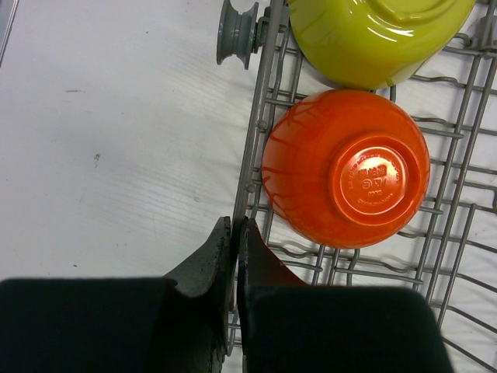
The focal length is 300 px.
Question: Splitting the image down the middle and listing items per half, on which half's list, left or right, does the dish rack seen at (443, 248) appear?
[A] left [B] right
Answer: [B] right

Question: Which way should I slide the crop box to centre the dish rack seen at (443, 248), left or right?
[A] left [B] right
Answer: [B] right

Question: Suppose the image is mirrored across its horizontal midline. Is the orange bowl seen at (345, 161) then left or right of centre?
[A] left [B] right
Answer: [B] right

